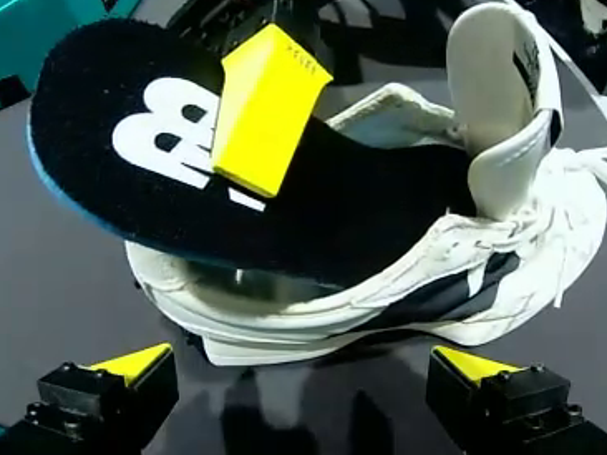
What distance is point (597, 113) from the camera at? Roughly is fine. Maybe 12 inches.
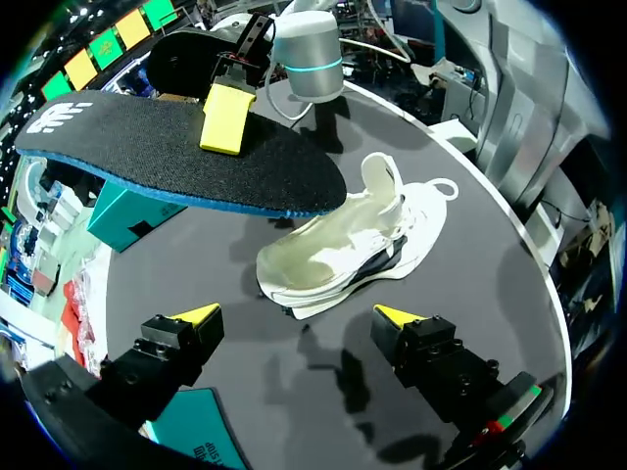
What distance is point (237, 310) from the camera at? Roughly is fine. Maybe 12 inches.
